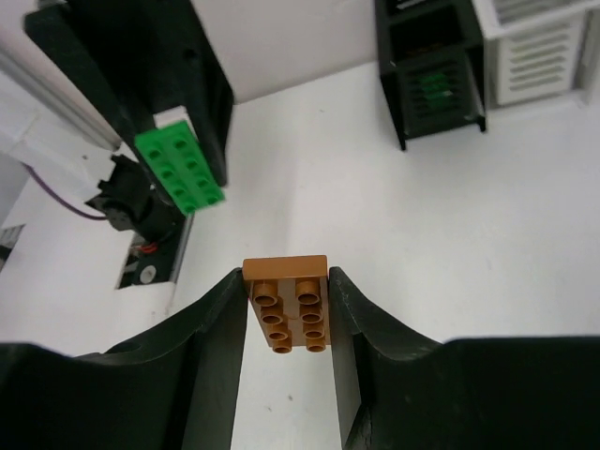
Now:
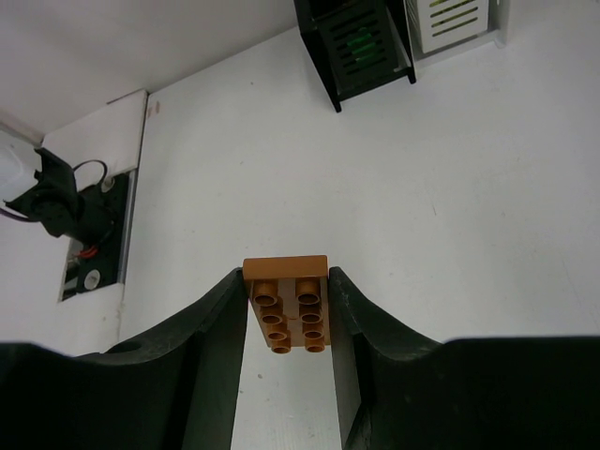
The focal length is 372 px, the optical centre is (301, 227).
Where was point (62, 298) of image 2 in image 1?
[119, 286]
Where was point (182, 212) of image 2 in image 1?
[239, 225]
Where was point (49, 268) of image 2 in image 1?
[111, 257]
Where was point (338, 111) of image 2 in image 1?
[403, 149]
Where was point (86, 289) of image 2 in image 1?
[141, 282]
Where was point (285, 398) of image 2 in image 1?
[311, 425]
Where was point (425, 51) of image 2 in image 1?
[500, 102]
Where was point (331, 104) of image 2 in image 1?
[398, 142]
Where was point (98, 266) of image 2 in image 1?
[155, 263]
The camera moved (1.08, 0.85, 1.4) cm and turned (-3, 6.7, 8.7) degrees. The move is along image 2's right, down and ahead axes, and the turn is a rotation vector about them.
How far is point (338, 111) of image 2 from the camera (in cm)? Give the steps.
Same point in image 1: (403, 149)
Lens distortion: small
With the camera's turn undone = (403, 149) rotated by (3, -6.7, -8.7) degrees = (344, 119)
Parallax in y = 119 - 111 = 8 px, too small to triangulate
Depth ≈ 49.4 cm
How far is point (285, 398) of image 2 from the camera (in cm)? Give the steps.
Same point in image 1: (311, 425)
Lens distortion: small
With the camera's turn undone = (311, 425) rotated by (3, -6.7, -8.7) degrees = (296, 400)
Parallax in x = 296 - 285 = 11 px
Pixels from centre = 296 - 301 = -5 px
Depth = (focal length × move right - pixels from centre × move ahead) / parallax = (372 × 1.08 - (-5) × 1.4) / 11 = (401.76 - (-7)) / 11 = 408.76 / 11 = 37.2 cm
